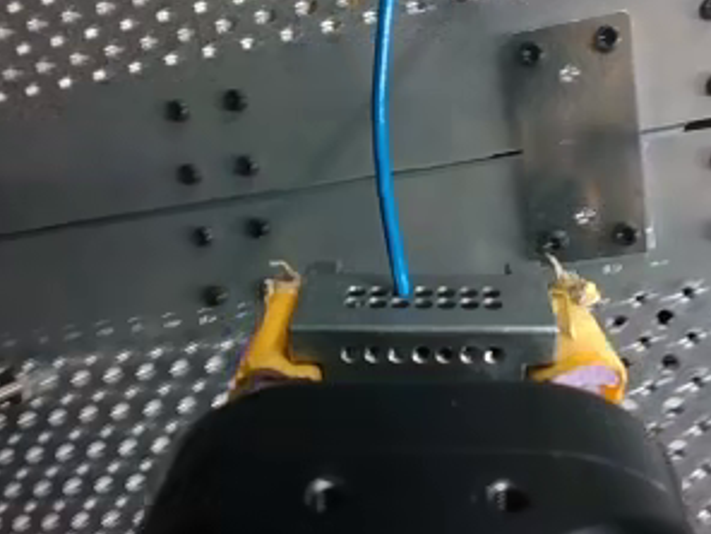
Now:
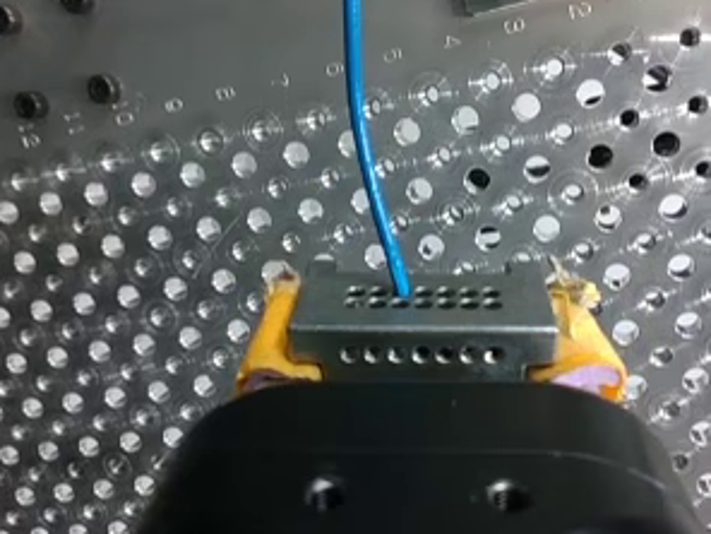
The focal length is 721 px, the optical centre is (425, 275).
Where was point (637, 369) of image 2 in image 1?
hidden
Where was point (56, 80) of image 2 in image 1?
[232, 281]
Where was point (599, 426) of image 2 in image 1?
on the gripper
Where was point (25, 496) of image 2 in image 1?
out of view
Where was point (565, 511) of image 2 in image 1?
on the gripper
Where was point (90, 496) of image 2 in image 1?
out of view
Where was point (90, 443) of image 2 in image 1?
out of view
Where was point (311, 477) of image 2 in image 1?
on the gripper
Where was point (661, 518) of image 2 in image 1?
on the gripper
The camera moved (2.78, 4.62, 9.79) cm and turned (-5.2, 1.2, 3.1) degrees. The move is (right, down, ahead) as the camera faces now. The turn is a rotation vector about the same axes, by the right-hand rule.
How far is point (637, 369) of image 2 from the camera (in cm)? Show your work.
In image 1: hidden, so can't triangulate
Depth by eye ~ 27.1 cm
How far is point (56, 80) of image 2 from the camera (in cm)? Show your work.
In image 1: (232, 281)
Lens distortion: small
Without the rotation = (232, 281) rotated by (5.2, -1.2, -3.1) degrees = (214, 226)
Disparity in x = 214 - 56 = 158 px
Pixels from centre = 214 - 425 = -211 px
Depth = (focal length * move right - pixels from centre * move ahead) / disparity = (721 * 2.78 - (-211) * 9.79) / 158 = (2004.38 - (-2065.69)) / 158 = 4070.07 / 158 = 25.8 cm
